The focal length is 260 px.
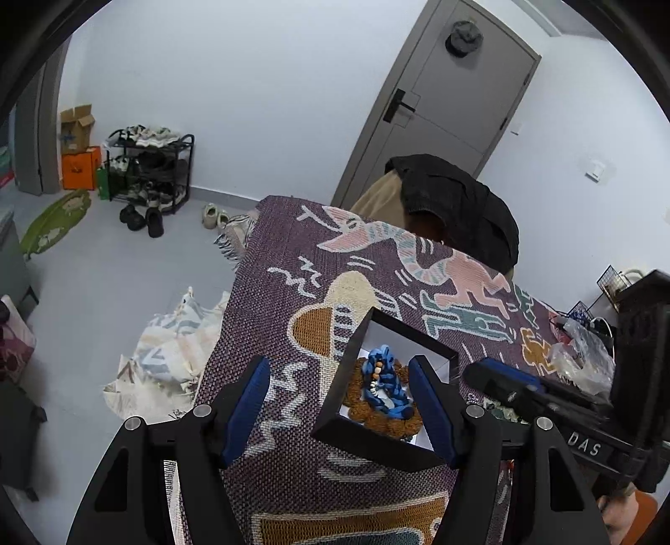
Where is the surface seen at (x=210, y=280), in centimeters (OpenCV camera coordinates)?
(-63.9, -5.7, 119.1)

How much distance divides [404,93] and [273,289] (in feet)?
5.081

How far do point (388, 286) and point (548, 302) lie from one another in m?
1.065

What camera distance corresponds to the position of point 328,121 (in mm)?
1306

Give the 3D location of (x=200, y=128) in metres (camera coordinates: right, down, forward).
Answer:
(-0.862, -1.032, 1.220)

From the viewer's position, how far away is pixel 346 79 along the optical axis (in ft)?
3.658

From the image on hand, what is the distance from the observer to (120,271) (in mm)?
975

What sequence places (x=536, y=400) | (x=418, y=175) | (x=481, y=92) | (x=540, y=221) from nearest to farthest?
(x=536, y=400) → (x=418, y=175) → (x=540, y=221) → (x=481, y=92)

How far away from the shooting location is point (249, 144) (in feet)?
4.467

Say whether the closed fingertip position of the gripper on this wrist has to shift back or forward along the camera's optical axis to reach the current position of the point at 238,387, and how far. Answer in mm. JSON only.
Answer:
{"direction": "back", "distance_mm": 40}

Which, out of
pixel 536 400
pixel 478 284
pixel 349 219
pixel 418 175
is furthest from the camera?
pixel 418 175

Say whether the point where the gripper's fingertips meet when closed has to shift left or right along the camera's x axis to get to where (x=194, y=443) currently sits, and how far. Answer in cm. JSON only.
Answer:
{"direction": "left", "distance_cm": 4.2}

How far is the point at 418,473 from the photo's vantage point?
190 mm

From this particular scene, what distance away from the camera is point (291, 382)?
0.713ft

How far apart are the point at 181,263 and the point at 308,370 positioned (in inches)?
49.40

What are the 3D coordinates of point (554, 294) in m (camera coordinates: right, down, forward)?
(1.012, 0.011, 0.889)

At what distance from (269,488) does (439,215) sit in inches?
25.58

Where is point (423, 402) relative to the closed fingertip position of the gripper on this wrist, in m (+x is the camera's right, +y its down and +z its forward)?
(0.036, 0.011, -0.036)

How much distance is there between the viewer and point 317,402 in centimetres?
21.4

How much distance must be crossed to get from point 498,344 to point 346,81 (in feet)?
4.965

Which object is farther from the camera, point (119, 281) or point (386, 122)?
point (386, 122)

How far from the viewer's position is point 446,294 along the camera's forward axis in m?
0.420

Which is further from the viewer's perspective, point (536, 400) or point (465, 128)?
point (465, 128)

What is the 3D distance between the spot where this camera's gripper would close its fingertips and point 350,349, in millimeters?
96

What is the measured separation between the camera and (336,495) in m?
0.157

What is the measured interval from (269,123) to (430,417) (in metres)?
1.658

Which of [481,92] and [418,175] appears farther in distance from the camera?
[481,92]
